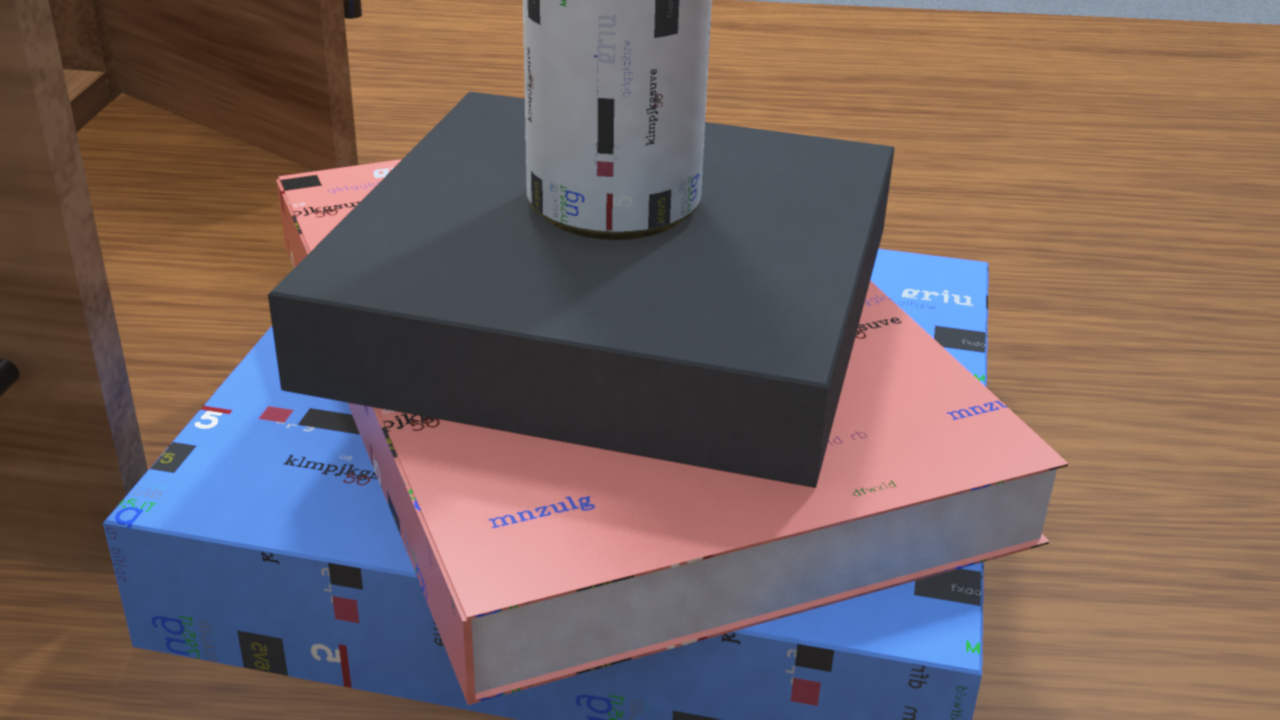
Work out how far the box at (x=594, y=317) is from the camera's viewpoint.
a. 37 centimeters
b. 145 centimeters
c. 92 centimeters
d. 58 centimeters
a. 37 centimeters
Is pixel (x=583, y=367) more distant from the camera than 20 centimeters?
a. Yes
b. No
a. Yes
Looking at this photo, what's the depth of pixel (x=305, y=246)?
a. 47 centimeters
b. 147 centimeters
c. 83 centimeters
a. 47 centimeters
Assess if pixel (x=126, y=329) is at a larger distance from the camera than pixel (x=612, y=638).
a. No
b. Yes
b. Yes
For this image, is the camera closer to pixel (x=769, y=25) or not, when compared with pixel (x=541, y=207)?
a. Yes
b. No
b. No
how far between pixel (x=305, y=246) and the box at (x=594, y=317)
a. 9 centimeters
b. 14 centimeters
b. 14 centimeters
